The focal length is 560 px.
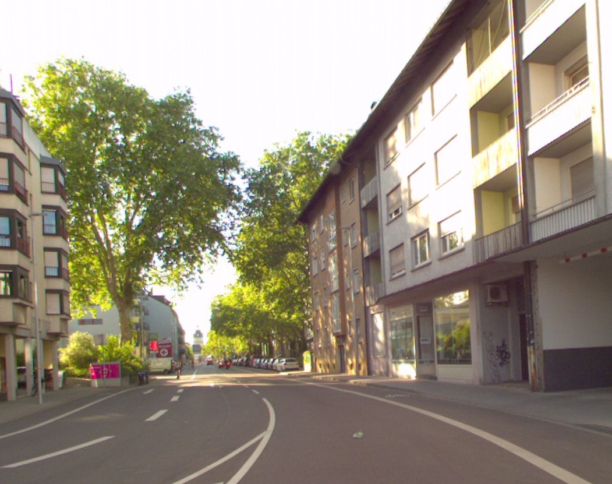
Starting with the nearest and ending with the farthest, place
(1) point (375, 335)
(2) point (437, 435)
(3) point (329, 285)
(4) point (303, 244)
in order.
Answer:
(2) point (437, 435)
(1) point (375, 335)
(3) point (329, 285)
(4) point (303, 244)

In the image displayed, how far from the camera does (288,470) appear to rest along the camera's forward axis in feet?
22.0

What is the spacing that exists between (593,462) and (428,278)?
1728 centimetres

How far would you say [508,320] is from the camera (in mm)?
18873

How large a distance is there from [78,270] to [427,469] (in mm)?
49260

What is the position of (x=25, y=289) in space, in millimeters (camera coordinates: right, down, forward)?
(-13867, 2576, 30589)

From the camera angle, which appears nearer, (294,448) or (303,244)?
(294,448)

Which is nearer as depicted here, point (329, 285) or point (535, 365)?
point (535, 365)

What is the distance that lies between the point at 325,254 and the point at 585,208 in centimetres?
2939

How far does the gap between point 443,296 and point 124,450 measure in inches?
600

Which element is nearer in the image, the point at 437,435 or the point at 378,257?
the point at 437,435

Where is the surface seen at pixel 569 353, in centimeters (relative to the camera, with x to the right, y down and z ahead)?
(764, 309, 1524)

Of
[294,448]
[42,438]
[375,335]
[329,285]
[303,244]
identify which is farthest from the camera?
[303,244]

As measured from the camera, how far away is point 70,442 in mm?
10636

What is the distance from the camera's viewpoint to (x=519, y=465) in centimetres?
636

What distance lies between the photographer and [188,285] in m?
65.4

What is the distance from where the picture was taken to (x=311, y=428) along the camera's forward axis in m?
10.3

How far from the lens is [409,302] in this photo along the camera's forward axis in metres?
25.6

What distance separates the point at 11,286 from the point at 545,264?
27.0 meters

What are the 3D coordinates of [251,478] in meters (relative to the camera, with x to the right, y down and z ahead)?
(-0.63, 2.73, 6.41)

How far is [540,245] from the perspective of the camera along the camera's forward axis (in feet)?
46.4

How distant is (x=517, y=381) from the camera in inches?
665

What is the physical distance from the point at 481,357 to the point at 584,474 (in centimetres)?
1326
